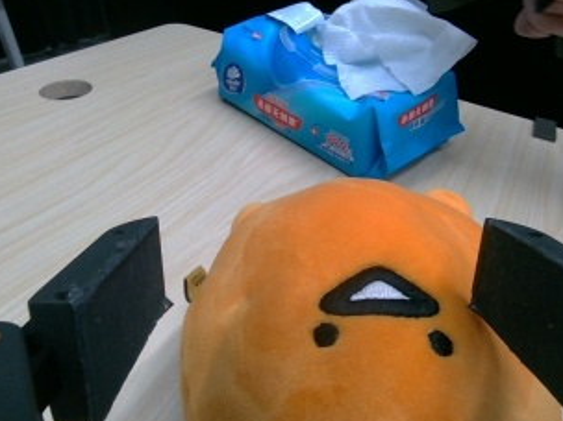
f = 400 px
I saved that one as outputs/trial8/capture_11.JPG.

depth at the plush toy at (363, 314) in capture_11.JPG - 8.7 cm
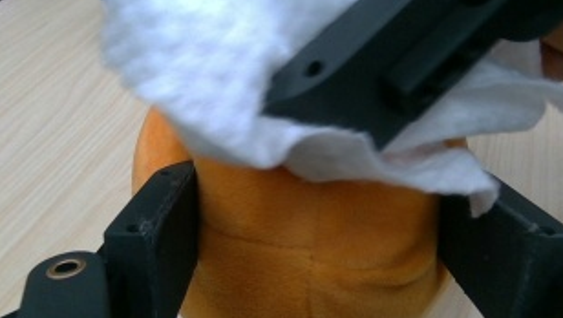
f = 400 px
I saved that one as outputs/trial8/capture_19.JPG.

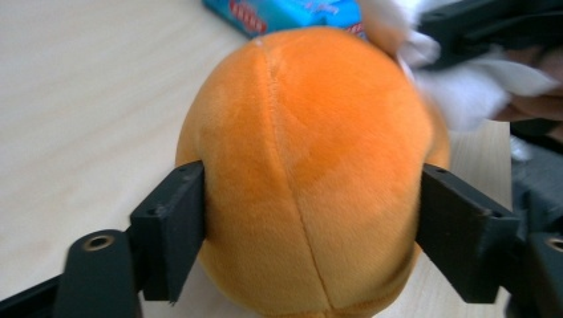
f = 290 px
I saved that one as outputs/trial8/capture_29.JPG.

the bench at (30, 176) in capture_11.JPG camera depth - 29.7 cm
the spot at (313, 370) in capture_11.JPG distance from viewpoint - 7.9 cm
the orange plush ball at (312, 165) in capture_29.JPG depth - 7.4 cm
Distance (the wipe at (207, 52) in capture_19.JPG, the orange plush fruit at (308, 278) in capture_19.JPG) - 5.1 cm
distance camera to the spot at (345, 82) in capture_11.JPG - 31.4 cm
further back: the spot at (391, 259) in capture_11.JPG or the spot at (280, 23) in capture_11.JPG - The spot at (280, 23) in capture_11.JPG
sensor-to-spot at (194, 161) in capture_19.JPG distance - 8.9 cm
